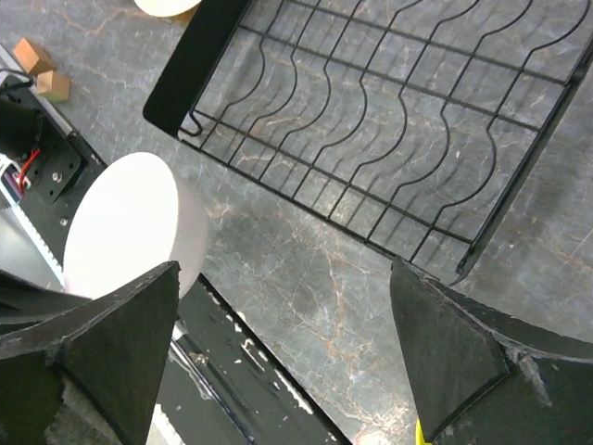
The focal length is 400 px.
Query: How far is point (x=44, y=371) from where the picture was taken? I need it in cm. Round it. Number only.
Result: 7
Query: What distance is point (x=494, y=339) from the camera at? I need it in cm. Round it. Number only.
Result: 8
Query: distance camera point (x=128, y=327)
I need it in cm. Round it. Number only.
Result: 10
